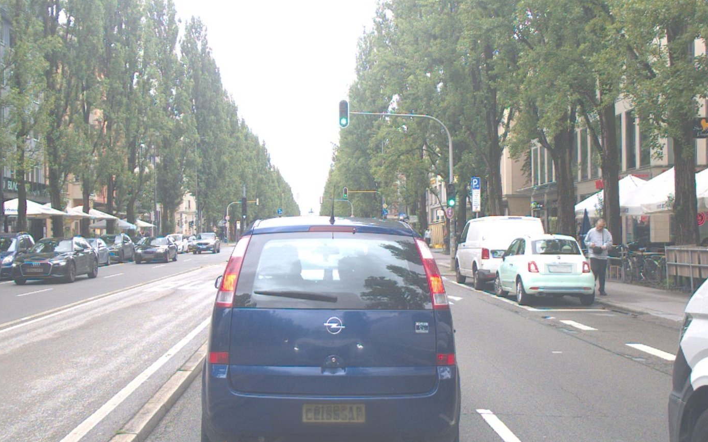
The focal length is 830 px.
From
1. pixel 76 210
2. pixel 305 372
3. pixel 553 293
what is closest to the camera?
pixel 305 372

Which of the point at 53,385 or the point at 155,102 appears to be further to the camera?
the point at 155,102

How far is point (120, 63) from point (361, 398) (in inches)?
2369

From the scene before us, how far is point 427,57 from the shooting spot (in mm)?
52274

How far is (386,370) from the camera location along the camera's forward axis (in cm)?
493

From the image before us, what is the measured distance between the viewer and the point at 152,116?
74.7 m

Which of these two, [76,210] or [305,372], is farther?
[76,210]

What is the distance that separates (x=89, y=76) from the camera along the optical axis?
2347 inches

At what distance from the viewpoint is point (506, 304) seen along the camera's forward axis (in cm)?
1803

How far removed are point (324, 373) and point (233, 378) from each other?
1.82 feet

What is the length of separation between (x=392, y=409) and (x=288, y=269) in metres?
1.22

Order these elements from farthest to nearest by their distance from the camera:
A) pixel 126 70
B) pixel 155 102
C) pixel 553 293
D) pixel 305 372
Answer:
1. pixel 155 102
2. pixel 126 70
3. pixel 553 293
4. pixel 305 372

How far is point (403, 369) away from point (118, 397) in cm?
319

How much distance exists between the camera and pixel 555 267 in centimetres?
1796

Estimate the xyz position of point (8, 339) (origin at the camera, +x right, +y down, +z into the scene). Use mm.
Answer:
(-4669, 1531, 11059)

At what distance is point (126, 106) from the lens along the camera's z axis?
7029cm

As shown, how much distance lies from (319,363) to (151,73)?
239ft

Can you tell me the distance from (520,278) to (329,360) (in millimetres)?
14134

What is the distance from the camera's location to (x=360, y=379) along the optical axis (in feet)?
16.0

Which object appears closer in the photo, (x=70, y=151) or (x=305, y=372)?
(x=305, y=372)

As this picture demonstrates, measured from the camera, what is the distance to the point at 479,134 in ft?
146

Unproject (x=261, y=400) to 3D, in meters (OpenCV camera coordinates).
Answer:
(-0.54, 1.00, 4.82)

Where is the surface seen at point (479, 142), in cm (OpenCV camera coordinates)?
(670, -400, 4459)
